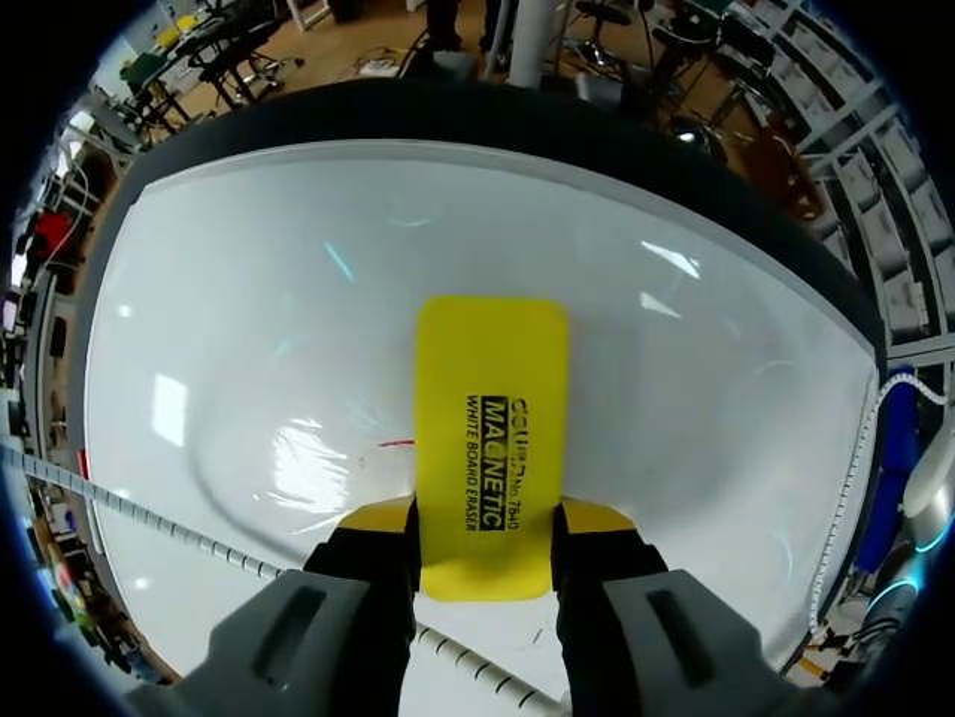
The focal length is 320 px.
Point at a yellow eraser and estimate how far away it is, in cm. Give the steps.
Pixel: (493, 354)
Opposite edges: (417, 446), (563, 452)
Size in the image = sqrt((563 - 417)**2 + (452 - 446)**2) = 146 px
Actual size ~ 4.3 cm
Depth = focal length * actual size / size in the image = 320 * 4.3 / 146 = 9.4 cm
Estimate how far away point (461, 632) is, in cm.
11.2
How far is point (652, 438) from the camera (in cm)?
12.5
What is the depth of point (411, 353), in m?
0.125
